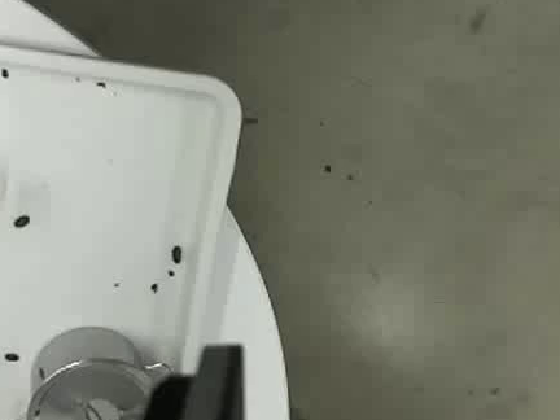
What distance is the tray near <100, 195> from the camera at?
Its depth is about 714mm.
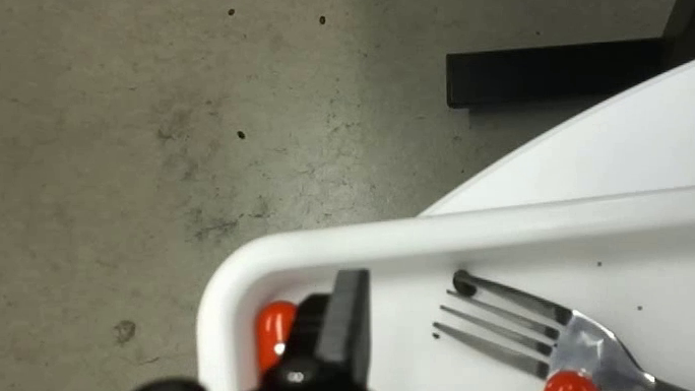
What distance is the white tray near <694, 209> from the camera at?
Its depth is about 222mm.
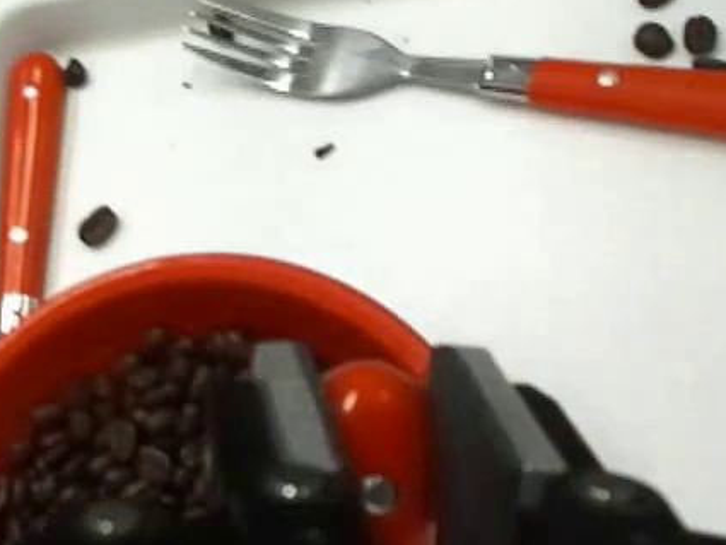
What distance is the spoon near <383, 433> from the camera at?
Its depth is about 163mm.
